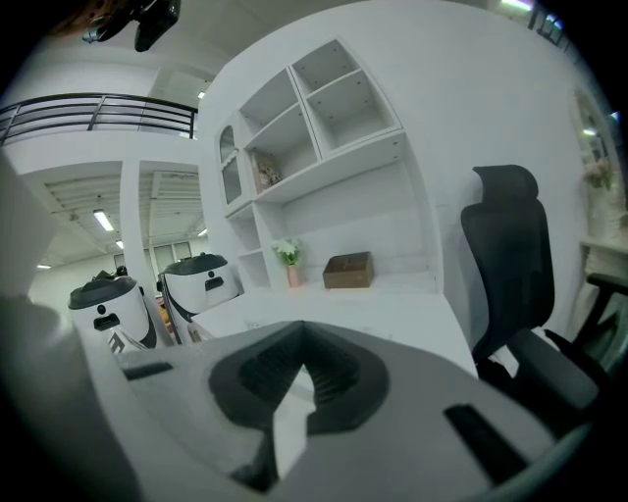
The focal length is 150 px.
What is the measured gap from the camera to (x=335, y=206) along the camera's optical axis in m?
0.730

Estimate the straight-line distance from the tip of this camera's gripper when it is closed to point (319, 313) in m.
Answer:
0.393

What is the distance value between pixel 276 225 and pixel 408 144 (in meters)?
0.698

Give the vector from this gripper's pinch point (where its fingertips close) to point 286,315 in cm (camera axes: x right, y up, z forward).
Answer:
(-7.6, -17.6, 39.7)

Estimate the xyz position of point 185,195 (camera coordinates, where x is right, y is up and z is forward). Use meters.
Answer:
(-2.472, 1.122, 2.363)

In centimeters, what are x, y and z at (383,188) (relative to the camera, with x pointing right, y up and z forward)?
(33.2, 28.2, 59.7)

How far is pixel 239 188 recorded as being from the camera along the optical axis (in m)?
0.728

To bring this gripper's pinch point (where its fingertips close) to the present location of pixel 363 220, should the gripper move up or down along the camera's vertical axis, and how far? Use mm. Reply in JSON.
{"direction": "up", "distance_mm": 202}

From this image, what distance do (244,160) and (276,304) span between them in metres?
0.744

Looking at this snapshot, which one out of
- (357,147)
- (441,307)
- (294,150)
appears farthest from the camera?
(294,150)

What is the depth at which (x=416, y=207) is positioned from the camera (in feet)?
1.770

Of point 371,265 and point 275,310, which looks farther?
point 371,265

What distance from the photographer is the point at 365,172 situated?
0.618m

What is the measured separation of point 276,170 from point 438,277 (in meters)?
0.935

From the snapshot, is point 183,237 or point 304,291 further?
point 183,237

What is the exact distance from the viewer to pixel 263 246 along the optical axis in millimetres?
717

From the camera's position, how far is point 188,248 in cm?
439.9

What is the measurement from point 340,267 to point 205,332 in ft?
2.094

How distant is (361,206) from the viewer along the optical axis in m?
0.664

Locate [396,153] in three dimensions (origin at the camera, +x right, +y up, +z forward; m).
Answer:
(0.338, 0.378, 0.462)

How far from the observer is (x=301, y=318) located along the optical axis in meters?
0.460

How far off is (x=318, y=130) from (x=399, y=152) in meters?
0.322

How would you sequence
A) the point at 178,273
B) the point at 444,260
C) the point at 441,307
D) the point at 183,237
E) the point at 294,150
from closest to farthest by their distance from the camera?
the point at 441,307 → the point at 444,260 → the point at 294,150 → the point at 178,273 → the point at 183,237

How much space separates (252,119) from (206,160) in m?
1.036

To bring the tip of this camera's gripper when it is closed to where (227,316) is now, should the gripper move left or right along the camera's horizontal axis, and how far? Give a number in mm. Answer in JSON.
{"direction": "left", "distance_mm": 358}

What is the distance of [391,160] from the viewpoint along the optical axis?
52.0cm
